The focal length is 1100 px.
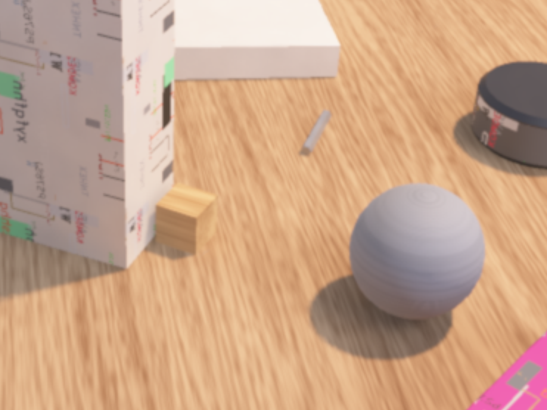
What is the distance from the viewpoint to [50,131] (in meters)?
0.537

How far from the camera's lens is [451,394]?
50.4 centimetres

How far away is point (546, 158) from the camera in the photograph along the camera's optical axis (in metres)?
0.666

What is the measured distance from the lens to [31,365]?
1.656 ft

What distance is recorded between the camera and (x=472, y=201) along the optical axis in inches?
25.18

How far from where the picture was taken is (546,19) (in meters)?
0.861

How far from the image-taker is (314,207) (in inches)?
24.57

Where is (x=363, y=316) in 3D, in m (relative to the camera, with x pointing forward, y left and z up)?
(0.547, -0.045, -0.055)

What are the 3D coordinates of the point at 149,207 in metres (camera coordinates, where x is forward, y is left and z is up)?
(0.574, 0.064, -0.001)

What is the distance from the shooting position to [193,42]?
0.729m
